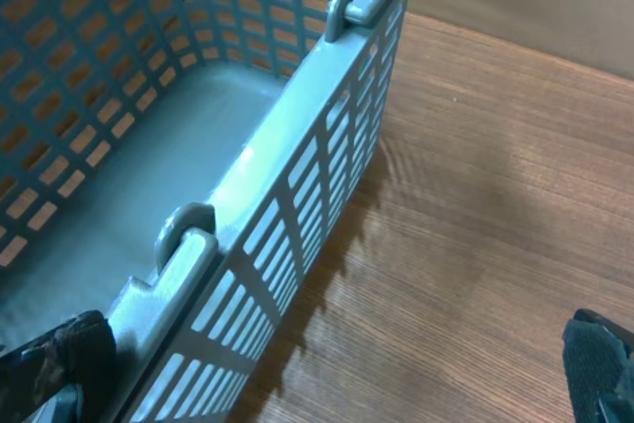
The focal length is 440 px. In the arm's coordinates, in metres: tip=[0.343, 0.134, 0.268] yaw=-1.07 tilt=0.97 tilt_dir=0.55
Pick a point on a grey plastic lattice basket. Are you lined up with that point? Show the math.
Grey plastic lattice basket: at (129, 54)
Where the gripper would land, going straight down: (363, 400)
Error right in the picture ≈ -0.216 m
Error up in the picture ≈ 0.288 m
Picture right, in the arm's axes = (cos(yaw), sin(yaw)) = (cos(-1.07), sin(-1.07)) = (0.480, -0.877)
Picture up, in the arm's axes = (-sin(yaw), cos(yaw)) = (0.877, 0.480)
Move = error right * picture right + error up * picture up = -0.216 * (0.480, -0.877) + 0.288 * (0.877, 0.480) = (0.149, 0.328) m
New position = tip + move = (0.343, 0.134) + (0.149, 0.328) = (0.492, 0.462) m
Distance to move = sqrt(0.149^2 + 0.328^2) = 0.360 m
Lined up (within 0.02 m)? 0.360 >= 0.02, so no
